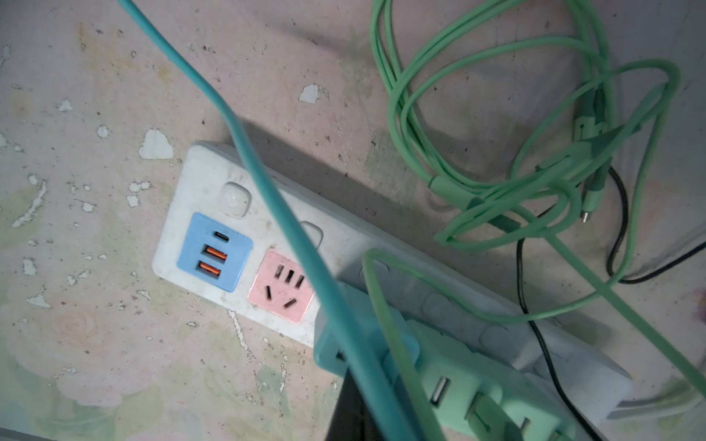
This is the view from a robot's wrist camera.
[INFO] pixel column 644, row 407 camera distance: 20.4 cm
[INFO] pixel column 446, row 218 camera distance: 16.5 cm
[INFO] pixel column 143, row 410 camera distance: 19.9 cm
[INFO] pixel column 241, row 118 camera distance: 15.0 cm
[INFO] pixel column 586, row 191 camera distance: 16.1 cm
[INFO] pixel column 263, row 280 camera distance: 14.1 cm
